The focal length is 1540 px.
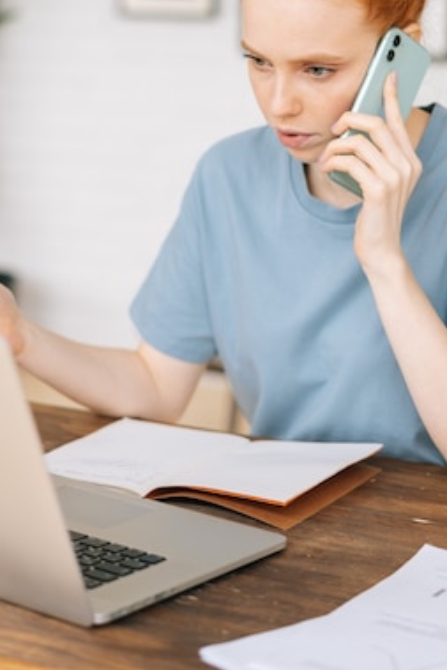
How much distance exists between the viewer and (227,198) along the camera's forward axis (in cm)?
193

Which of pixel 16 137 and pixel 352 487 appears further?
pixel 16 137

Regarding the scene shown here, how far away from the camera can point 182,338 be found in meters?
1.96

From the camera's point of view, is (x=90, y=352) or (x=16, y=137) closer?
(x=90, y=352)

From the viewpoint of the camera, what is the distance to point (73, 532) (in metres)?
1.37

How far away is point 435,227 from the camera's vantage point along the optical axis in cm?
178

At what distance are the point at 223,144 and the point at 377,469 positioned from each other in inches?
21.2

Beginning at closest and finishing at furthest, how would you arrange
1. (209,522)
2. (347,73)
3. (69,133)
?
(209,522) → (347,73) → (69,133)

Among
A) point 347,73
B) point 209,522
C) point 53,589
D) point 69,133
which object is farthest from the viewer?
point 69,133

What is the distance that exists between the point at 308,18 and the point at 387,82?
0.11 meters

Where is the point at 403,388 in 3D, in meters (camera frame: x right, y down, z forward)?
(0.21, 0.06, 1.80)

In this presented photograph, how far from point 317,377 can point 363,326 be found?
0.28ft

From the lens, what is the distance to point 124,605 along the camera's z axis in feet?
3.96

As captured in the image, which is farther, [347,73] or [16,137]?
[16,137]

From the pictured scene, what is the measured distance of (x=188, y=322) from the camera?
6.44 ft

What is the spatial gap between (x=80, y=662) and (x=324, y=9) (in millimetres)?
808

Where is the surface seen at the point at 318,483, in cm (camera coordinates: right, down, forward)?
(9, 15, 154)

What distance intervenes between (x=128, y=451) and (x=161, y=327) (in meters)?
0.31

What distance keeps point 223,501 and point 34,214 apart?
11.8 ft

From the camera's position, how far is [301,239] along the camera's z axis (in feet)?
6.07

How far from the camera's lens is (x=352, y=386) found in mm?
1800

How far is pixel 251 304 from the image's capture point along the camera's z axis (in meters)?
1.87

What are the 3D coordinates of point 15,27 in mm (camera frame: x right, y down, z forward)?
(-667, -983, 4882)
